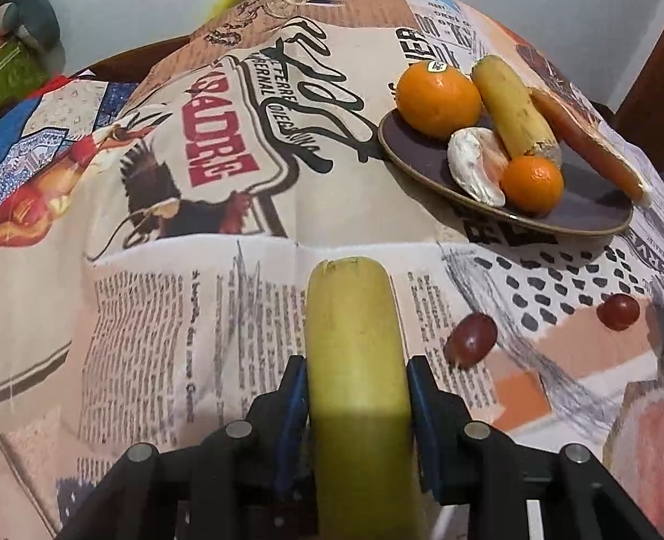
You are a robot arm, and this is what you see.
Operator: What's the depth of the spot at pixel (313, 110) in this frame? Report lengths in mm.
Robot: approx. 239 mm
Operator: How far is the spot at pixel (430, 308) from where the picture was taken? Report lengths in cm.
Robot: approx. 14.9 cm
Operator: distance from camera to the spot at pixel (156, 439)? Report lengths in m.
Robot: approx. 0.099 m
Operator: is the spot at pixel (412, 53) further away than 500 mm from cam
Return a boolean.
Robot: false
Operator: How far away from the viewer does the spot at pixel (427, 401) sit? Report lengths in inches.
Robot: approx. 3.4 in
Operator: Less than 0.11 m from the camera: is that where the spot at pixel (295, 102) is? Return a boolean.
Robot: false
